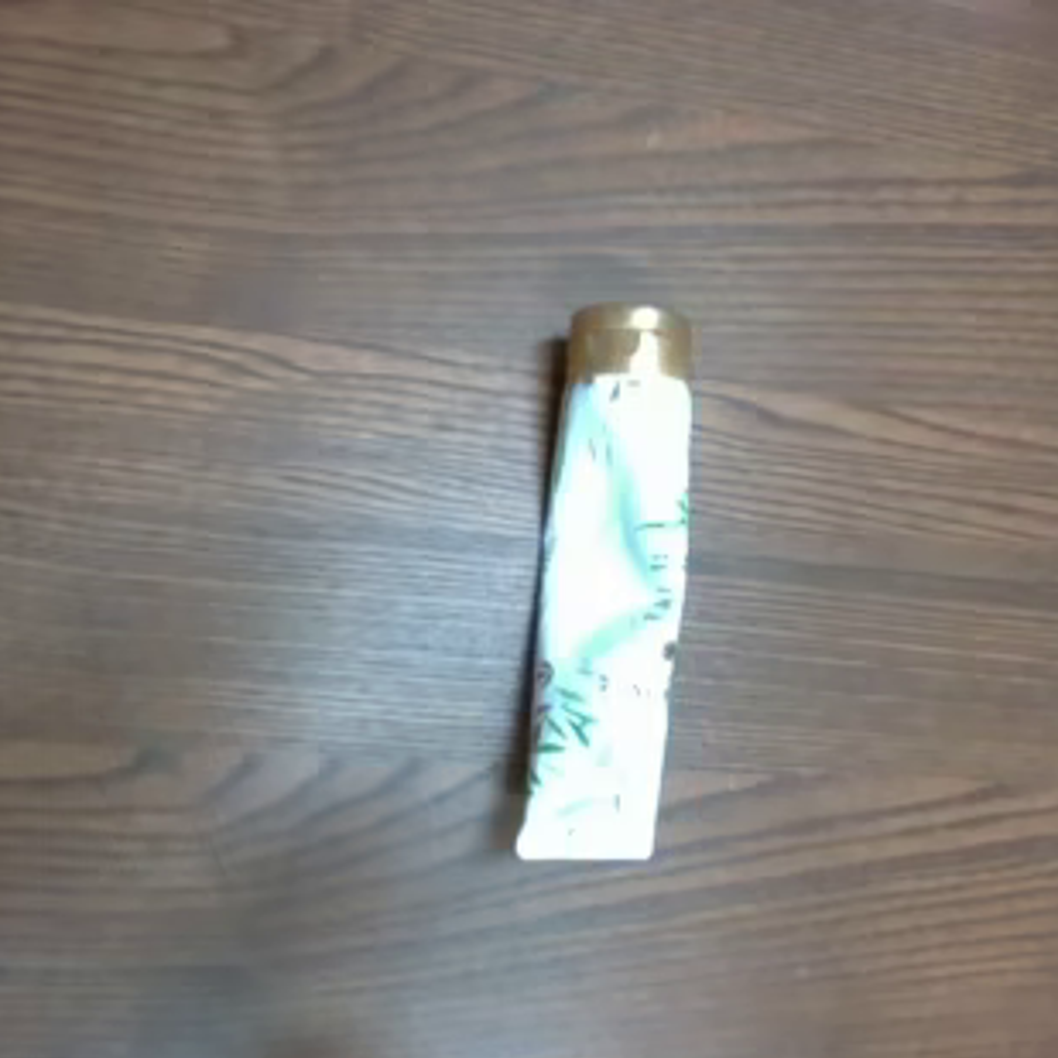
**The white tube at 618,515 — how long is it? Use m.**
I make the white tube at 618,515 about 0.207 metres.

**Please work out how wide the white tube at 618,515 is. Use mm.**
Approximately 57 millimetres.

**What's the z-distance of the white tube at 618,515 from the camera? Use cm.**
41.9 centimetres, roughly.

